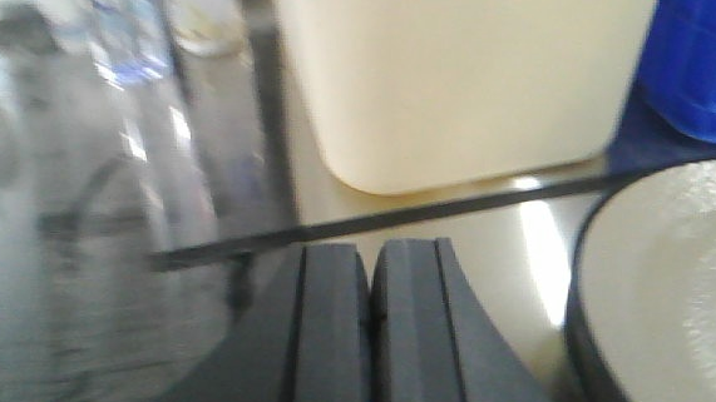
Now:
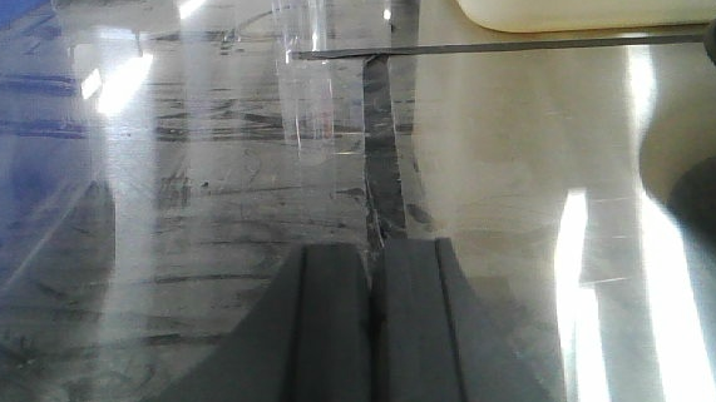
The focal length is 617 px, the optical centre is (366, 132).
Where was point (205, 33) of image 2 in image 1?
[37, 220]
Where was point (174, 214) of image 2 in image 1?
out of view
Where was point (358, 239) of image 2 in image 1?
out of view
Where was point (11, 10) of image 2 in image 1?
out of view
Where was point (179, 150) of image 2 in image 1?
out of view
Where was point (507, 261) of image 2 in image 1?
out of view
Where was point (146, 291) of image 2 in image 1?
out of view
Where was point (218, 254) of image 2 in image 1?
out of view
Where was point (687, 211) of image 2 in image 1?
out of view
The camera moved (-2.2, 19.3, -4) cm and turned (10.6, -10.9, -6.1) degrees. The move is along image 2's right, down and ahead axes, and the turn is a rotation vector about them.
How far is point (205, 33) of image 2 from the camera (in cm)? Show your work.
Same point in image 1: (37, 220)
Lens distortion: small
Without the rotation = (37, 220) rotated by (-10.6, 10.9, 6.1) degrees = (153, 300)
Shift in y = 300 - 33 = 267 px
Pixels from centre = 300 - 132 = 168 px
Depth = (focal length · move down - pixels from centre · move ahead) / shift = (617 · 19.3 - 168 · (-4)) / 267 = (11908.1 - (-672)) / 267 = 12580.1 / 267 = 47.1 cm
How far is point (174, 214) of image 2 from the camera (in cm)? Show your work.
Same point in image 1: out of view, so can't triangulate
Depth by eye ≈ 26.4 cm
